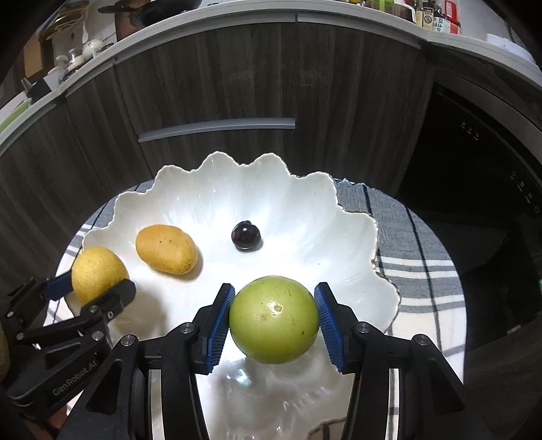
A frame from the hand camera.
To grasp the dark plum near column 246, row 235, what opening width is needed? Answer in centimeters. 2.9
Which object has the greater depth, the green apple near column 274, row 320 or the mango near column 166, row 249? mango
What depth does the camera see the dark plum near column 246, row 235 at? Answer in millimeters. 201
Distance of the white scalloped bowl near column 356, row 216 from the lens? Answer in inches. 6.2
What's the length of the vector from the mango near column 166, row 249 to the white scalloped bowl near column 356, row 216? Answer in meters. 0.171
